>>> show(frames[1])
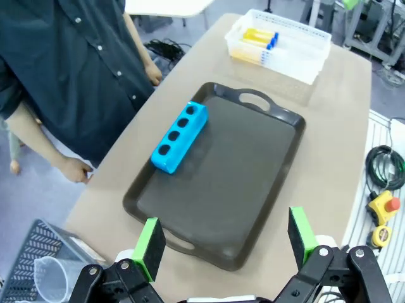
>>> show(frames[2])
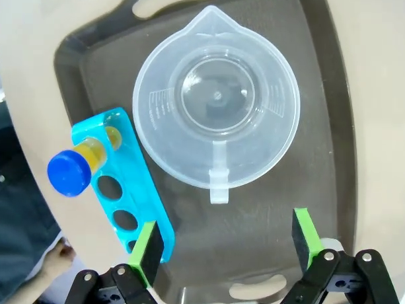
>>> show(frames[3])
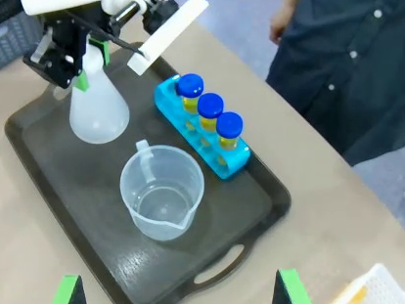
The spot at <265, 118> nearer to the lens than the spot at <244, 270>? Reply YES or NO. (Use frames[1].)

NO.

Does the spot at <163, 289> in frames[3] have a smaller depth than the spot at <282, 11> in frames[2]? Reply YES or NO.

NO.

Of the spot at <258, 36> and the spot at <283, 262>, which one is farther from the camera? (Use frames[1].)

spot at <258, 36>

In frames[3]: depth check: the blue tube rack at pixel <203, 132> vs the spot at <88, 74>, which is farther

blue tube rack at pixel <203, 132>

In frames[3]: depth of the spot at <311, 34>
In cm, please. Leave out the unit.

65.0

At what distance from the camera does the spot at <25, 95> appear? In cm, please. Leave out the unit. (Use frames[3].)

57.5

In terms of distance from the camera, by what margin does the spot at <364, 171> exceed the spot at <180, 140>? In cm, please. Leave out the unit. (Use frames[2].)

8.5

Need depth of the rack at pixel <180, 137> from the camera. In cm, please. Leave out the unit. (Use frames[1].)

48.8

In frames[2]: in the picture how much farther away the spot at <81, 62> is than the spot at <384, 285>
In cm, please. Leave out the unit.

17.0

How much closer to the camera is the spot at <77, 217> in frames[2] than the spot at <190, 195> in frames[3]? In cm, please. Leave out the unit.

17.8

